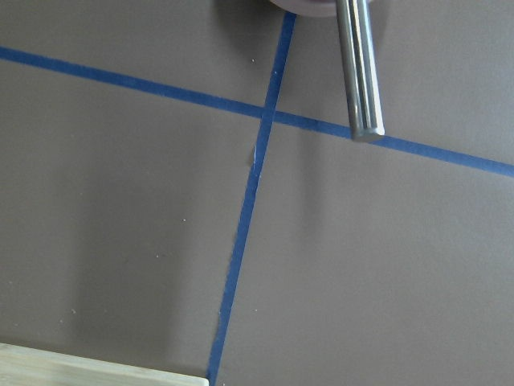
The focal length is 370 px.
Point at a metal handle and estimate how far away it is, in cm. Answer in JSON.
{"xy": [359, 72], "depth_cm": 21.2}
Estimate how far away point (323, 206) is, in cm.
32.6
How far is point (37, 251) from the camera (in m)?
0.32
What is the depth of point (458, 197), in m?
0.33
